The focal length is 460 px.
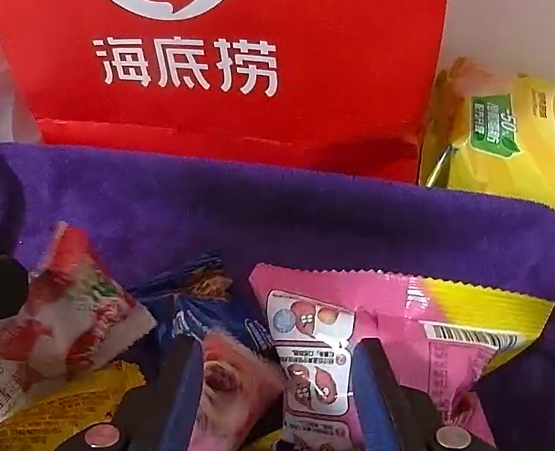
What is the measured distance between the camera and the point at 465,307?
0.451 ft

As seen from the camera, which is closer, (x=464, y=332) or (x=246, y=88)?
(x=464, y=332)

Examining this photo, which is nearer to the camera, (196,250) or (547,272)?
(547,272)

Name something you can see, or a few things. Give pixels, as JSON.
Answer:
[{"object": "long pink packet", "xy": [217, 412]}]

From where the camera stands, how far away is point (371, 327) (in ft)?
0.441

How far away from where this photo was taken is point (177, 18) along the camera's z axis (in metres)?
0.178

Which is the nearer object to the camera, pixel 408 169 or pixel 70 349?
pixel 70 349

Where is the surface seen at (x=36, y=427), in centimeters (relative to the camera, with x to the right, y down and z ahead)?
(-8.4, 7.0, 13.3)

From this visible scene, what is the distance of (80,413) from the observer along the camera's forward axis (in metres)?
0.147

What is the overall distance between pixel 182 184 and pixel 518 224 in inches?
6.64

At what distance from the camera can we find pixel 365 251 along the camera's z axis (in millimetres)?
221

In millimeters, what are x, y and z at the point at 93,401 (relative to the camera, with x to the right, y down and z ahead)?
(-70, 66, 155)

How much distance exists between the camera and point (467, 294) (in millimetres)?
140

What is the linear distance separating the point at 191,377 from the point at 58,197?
0.197m

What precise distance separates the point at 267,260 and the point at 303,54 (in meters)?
0.100

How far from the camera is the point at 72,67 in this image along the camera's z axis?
21.4cm

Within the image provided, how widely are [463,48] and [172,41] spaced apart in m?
0.197

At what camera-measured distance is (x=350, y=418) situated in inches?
4.93
